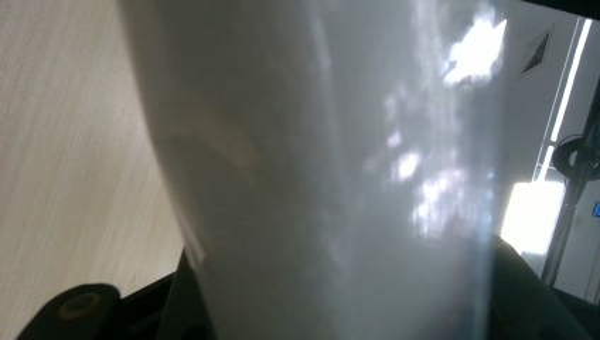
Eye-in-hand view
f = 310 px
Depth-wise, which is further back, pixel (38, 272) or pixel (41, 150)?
pixel (38, 272)
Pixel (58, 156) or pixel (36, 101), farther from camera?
pixel (58, 156)
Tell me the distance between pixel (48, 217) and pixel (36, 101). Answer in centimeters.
7.4
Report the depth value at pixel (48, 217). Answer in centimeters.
18.7
